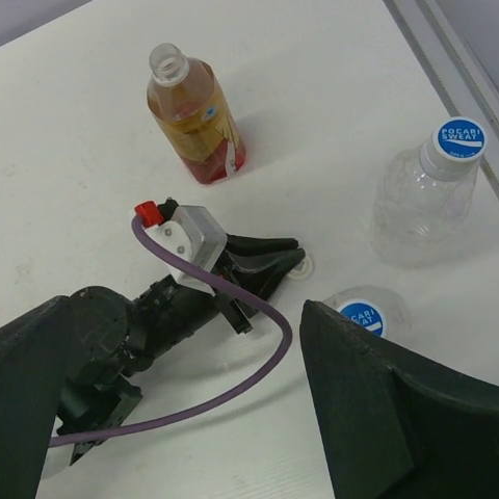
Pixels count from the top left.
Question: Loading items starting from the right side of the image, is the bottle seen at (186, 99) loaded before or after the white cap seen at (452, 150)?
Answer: After.

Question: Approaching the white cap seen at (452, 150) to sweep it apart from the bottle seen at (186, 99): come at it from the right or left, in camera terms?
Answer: Left.

